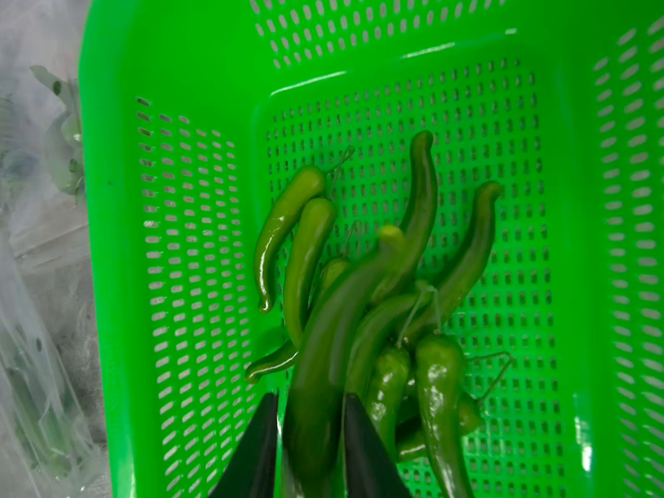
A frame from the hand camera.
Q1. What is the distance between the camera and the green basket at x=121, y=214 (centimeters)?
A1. Roughly 12.5 cm.

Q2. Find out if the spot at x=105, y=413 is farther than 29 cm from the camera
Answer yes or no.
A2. no

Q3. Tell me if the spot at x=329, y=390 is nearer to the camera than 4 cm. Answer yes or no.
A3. no

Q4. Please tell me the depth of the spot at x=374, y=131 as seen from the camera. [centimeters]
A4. It's roughly 18.4 cm from the lens.

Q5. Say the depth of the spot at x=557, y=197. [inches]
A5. Around 6.4 in.

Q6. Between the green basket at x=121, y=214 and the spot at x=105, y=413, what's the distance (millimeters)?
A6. About 86 mm.

